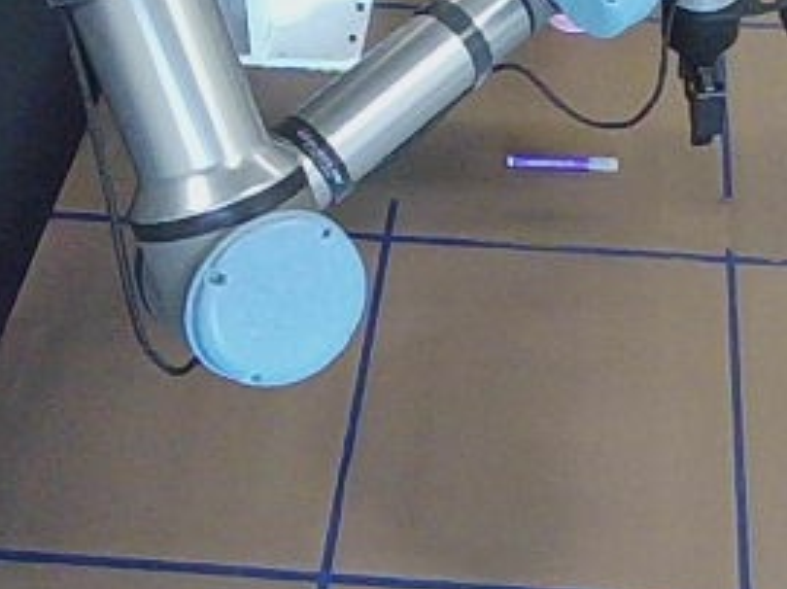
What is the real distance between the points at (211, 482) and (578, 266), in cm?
45.9
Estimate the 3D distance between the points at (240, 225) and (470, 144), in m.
0.709
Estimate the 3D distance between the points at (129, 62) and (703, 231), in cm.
77.1
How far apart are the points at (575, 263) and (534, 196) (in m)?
0.112
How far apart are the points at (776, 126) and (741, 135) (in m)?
0.047
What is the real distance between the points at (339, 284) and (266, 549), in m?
0.449
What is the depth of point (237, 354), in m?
0.666
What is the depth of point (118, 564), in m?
1.031
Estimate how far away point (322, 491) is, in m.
1.076
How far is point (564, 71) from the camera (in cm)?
141.8
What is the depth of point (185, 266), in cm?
66.6
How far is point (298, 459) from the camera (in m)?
1.094
